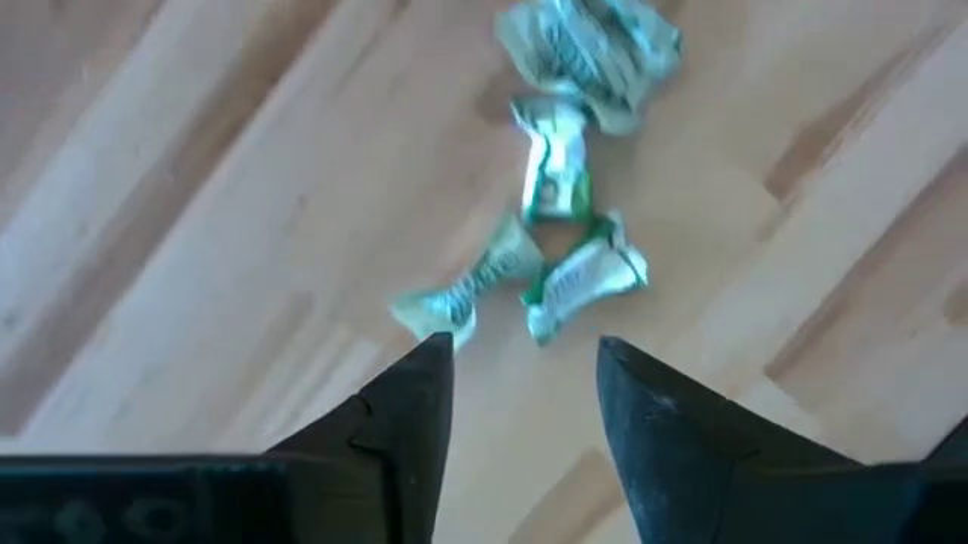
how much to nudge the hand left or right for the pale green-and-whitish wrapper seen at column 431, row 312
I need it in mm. 31 millimetres to the left
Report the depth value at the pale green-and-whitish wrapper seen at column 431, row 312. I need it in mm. 180 millimetres
